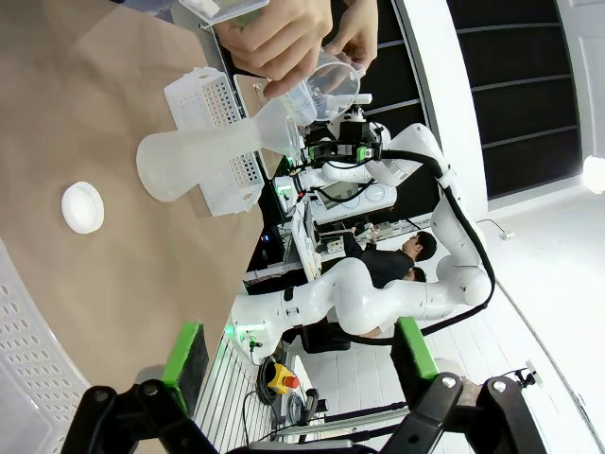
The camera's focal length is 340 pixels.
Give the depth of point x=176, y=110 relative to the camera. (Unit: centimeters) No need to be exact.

57 centimeters

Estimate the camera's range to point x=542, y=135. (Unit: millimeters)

3792 millimeters

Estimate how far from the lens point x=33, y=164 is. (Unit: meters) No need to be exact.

0.24 meters

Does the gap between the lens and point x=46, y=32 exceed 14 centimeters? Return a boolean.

true

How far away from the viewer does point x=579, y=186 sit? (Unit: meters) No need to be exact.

3.93 meters

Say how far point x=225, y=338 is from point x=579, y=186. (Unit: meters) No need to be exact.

5.48 meters

